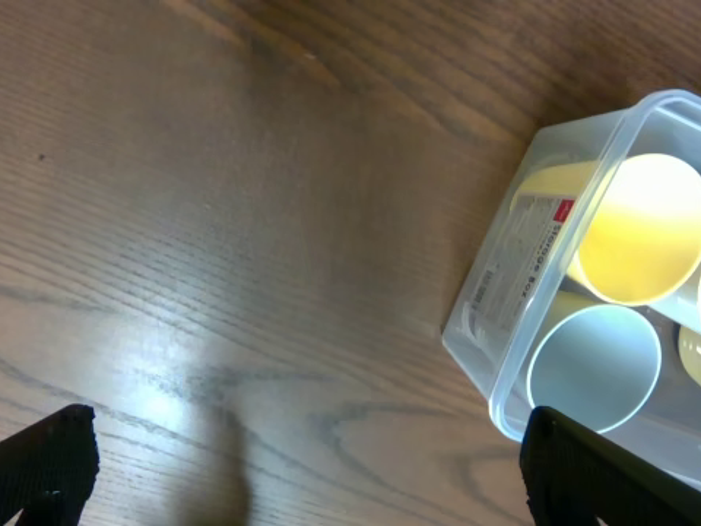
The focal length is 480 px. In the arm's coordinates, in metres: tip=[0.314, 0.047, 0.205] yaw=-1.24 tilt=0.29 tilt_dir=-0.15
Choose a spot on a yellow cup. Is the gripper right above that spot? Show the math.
Yellow cup: at (644, 243)
Going straight down, the gripper lands at: (254, 251)
Offset right in the image ≈ 0.207 m
Offset up in the image ≈ 0.015 m
Image right, in the arm's axes = (cos(yaw), sin(yaw)) = (cos(-1.24), sin(-1.24)) = (0.325, -0.946)
Image up, in the arm's axes = (-sin(yaw), cos(yaw)) = (0.946, 0.325)
Move = offset right * image right + offset up * image up = 0.207 * (0.325, -0.946) + 0.015 * (0.946, 0.325) = (0.081, -0.191) m
Target = tip + move = (0.314, 0.047) + (0.081, -0.191) = (0.395, -0.144) m
Distance to move = sqrt(0.081^2 + (-0.191)^2) = 0.207 m
Lined up (within 0.02 m)? 0.207 >= 0.02, so no
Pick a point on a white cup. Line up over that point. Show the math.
White cup: at (593, 370)
Going straight down, the gripper lands at: (254, 251)
Offset right in the image ≈ 0.197 m
Offset up in the image ≈ -0.064 m
Image right, in the arm's axes = (cos(yaw), sin(yaw)) = (cos(-1.24), sin(-1.24)) = (0.325, -0.946)
Image up, in the arm's axes = (-sin(yaw), cos(yaw)) = (0.946, 0.325)
Move = offset right * image right + offset up * image up = 0.197 * (0.325, -0.946) + (-0.064) * (0.946, 0.325) = (0.003, -0.207) m
Target = tip + move = (0.314, 0.047) + (0.003, -0.207) = (0.317, -0.160) m
Distance to move = sqrt(0.003^2 + (-0.207)^2) = 0.207 m
Lined up already (within 0.02 m)? 0.207 >= 0.02, so no
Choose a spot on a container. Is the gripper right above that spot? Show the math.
Container: at (681, 433)
Going straight down, the gripper lands at: (254, 251)
Offset right in the image ≈ 0.339 m
Offset up in the image ≈ -0.153 m
Image right, in the arm's axes = (cos(yaw), sin(yaw)) = (cos(-1.24), sin(-1.24)) = (0.325, -0.946)
Image up, in the arm's axes = (-sin(yaw), cos(yaw)) = (0.946, 0.325)
Move = offset right * image right + offset up * image up = 0.339 * (0.325, -0.946) + (-0.153) * (0.946, 0.325) = (-0.035, -0.370) m
Target = tip + move = (0.314, 0.047) + (-0.035, -0.370) = (0.279, -0.323) m
Distance to move = sqrt((-0.035)^2 + (-0.370)^2) = 0.372 m
Lined up (within 0.02 m)? 0.372 >= 0.02, so no
